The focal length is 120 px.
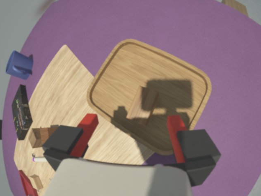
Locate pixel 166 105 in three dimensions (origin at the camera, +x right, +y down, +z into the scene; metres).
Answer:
(0.054, 0.012, 0.170)

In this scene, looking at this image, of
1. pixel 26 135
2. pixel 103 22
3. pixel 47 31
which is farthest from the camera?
pixel 47 31

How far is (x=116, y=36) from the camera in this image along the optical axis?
0.221 metres

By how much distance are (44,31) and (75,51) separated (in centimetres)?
31.8

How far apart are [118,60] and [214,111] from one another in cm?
18.9

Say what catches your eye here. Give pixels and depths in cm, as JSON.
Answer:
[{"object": "mug", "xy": [20, 64], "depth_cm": 25.8}, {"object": "block", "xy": [35, 138], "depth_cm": 20.3}, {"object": "cube", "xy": [46, 133], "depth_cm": 18.9}, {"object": "tray", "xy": [155, 75], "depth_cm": 18.2}, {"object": "marker", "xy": [39, 159], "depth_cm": 21.9}, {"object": "box", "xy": [21, 113], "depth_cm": 25.0}]

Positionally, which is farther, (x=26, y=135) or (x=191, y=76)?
(x=26, y=135)

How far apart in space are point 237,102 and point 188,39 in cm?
14.8

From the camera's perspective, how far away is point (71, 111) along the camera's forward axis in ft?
0.721

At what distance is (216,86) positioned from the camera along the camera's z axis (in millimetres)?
154

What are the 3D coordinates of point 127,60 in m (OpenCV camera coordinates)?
(-0.006, -0.067, 0.199)

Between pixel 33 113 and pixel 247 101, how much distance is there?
0.527 metres

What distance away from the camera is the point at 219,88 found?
15.2 cm

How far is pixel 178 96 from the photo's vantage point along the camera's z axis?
6.54 inches

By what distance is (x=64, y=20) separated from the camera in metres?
0.306

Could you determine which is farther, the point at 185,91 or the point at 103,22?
the point at 103,22

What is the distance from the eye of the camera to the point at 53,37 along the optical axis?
0.982 feet

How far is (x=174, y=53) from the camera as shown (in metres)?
0.183
